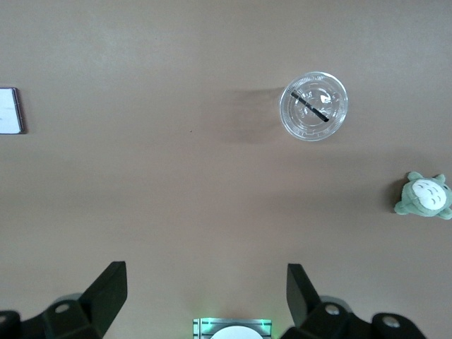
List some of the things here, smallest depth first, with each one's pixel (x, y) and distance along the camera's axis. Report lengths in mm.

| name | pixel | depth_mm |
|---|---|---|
| clear glass bowl | [314, 105] | 393 |
| green plush toy | [425, 197] | 517 |
| smartphone | [10, 119] | 518 |

